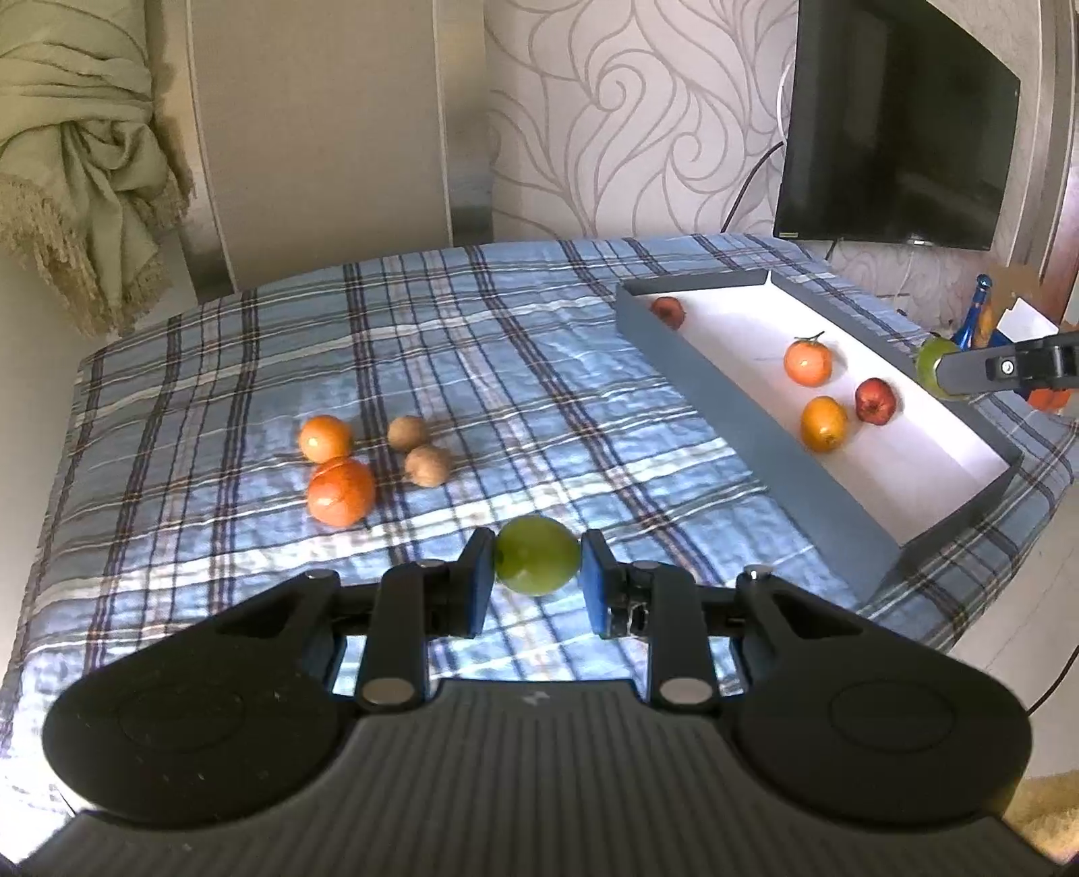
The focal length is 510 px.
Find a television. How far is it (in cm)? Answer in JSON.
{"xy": [901, 135], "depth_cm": 63.8}
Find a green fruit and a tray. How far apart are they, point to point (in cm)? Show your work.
Green fruit: at (537, 555), depth ~ 13.9 cm
Tray: at (904, 485), depth ~ 26.1 cm
Difference across the image ~ 23.6 cm
Depth difference = 26.1 - 13.9 = 12.2 cm
Distance = sqrt(difference across the image**2 + depth difference**2) = sqrt(23.6**2 + 12.2**2) = 26.6 cm
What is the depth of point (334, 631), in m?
0.082
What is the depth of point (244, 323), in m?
0.418
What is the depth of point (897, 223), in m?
0.769
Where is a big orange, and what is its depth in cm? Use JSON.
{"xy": [822, 418], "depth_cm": 27.6}
